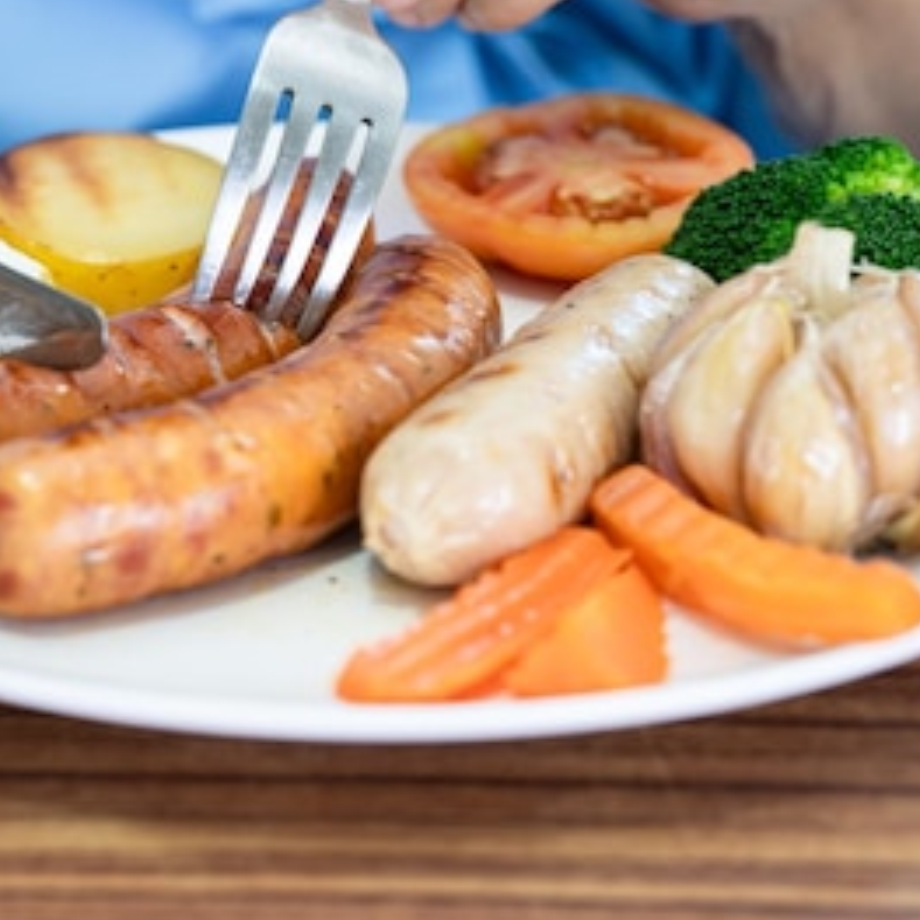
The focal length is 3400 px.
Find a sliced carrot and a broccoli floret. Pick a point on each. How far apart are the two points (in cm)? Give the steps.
Sliced carrot: pixel (753, 568), depth: about 55.6 cm
Broccoli floret: pixel (848, 204), depth: about 67.8 cm
Gap across the image: about 7.6 cm
Depth gap = 67.8 - 55.6 = 12.2 cm
Straight-line distance = sqrt(gap across the image^2 + depth gap^2) = sqrt(7.6^2 + 12.2^2) = 14.4 cm
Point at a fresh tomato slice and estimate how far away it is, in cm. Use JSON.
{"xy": [568, 180], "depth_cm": 76.9}
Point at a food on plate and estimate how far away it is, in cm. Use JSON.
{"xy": [225, 453], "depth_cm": 57.8}
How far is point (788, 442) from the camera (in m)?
0.57
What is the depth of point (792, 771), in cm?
54.1
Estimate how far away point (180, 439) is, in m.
0.58
